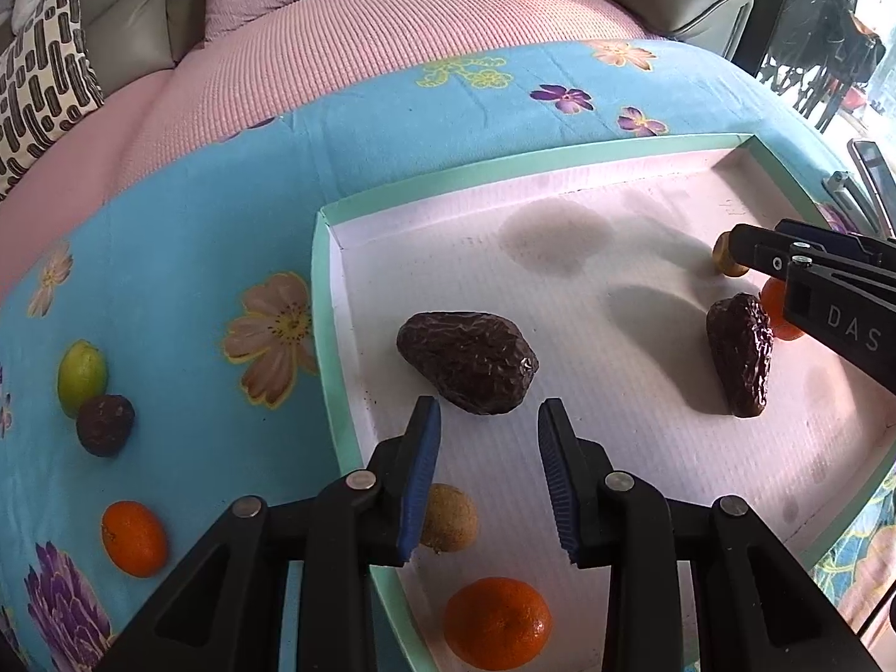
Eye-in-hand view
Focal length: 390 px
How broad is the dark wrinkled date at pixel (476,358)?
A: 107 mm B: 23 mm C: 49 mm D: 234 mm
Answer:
C: 49 mm
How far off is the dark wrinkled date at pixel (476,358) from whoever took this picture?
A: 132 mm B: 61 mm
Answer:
A: 132 mm
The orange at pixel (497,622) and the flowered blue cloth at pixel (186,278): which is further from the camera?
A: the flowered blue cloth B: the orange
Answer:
A: the flowered blue cloth
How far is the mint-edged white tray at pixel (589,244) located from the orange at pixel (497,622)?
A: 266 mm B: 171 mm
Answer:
B: 171 mm
